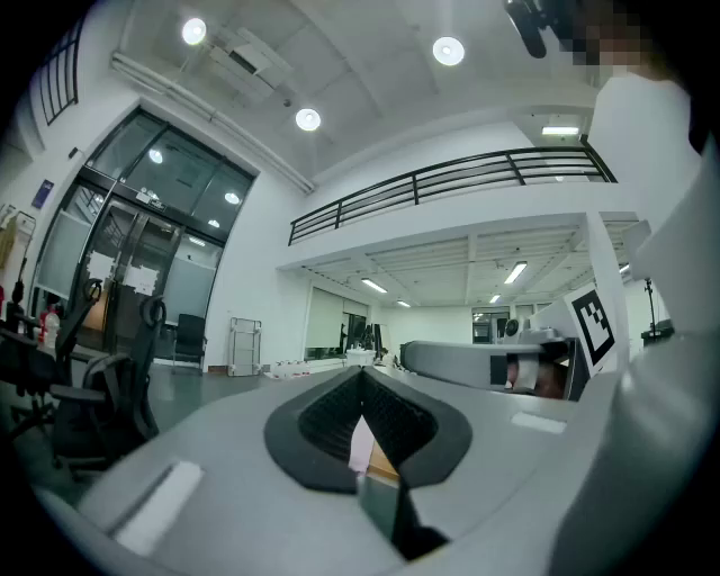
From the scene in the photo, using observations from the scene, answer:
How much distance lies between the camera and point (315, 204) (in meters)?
4.10

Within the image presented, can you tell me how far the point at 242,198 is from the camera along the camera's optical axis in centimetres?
333.4

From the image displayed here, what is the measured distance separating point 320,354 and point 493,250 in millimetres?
5123

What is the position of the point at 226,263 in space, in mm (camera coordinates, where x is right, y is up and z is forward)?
(-2591, 416, 2862)

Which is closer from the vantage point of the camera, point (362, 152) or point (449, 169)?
point (449, 169)

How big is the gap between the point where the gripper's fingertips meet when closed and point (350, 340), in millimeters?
6464

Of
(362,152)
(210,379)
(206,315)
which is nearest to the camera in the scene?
(210,379)

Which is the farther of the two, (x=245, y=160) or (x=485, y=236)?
(x=245, y=160)

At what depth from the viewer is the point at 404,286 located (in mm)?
5068

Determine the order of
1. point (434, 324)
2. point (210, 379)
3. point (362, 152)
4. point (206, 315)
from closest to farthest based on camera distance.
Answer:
point (210, 379), point (206, 315), point (362, 152), point (434, 324)

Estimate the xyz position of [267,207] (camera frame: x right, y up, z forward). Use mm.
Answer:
(-2168, 1854, 3584)

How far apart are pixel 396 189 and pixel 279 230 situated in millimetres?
2883

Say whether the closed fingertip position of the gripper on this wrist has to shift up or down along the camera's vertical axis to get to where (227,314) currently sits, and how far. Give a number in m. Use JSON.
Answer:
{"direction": "down", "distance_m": 0.523}

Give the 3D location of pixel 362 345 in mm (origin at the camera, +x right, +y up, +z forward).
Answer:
(189, -2304, 6164)

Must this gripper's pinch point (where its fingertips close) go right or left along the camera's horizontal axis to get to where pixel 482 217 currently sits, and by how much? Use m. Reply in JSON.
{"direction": "right", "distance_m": 1.418}

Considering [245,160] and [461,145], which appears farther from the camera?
[245,160]

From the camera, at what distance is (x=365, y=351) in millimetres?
5075

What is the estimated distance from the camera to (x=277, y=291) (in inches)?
149.20

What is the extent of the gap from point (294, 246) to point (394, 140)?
3174 mm

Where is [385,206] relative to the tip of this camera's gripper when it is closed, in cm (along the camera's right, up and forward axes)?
(44.0, 133.3, 249.3)

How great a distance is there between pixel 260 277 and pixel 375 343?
198.65 inches

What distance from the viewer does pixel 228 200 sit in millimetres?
3074

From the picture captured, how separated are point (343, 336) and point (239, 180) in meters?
5.68

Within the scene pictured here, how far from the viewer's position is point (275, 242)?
12.379ft

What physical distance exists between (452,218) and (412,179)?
3.973 feet

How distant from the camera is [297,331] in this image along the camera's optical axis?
417.8cm

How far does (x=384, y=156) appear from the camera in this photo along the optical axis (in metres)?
3.25
